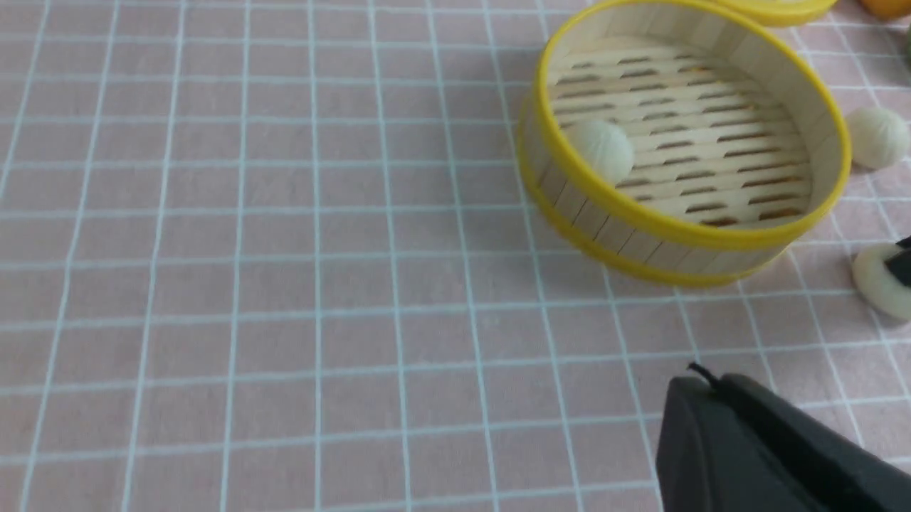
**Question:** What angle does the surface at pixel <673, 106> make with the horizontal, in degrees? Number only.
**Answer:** 1

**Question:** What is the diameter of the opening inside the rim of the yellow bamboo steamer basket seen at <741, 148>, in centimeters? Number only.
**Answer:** 20.3

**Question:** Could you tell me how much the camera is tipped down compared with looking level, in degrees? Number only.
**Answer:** 60

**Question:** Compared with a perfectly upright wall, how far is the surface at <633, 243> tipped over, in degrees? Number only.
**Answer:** 3

